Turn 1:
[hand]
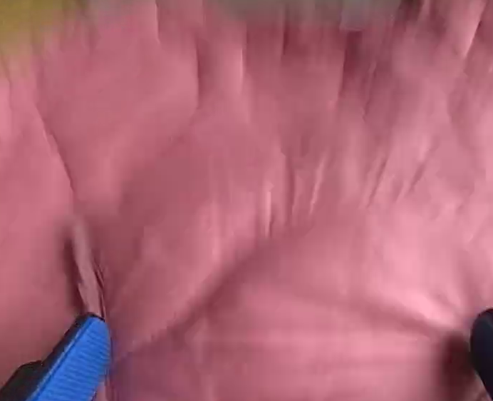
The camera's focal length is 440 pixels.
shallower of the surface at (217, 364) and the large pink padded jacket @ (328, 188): The surface at (217, 364)
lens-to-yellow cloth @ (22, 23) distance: 642 mm
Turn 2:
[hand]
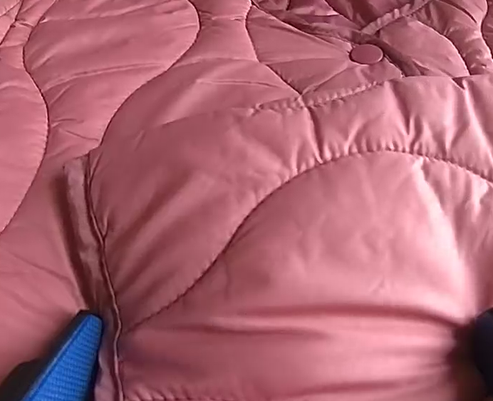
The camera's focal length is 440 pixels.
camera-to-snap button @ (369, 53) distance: 182 mm
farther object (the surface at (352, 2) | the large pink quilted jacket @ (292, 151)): The surface at (352, 2)
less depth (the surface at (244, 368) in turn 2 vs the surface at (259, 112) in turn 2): The surface at (244, 368) in turn 2
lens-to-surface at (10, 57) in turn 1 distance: 225 mm
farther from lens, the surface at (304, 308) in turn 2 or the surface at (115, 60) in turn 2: The surface at (115, 60) in turn 2
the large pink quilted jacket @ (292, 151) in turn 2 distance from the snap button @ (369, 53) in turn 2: 89 mm
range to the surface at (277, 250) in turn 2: 104 mm
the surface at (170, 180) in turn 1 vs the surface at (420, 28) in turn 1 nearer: The surface at (170, 180) in turn 1
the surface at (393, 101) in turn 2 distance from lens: 138 mm
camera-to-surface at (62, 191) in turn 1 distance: 158 mm
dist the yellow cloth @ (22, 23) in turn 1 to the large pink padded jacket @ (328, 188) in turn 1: 709 mm
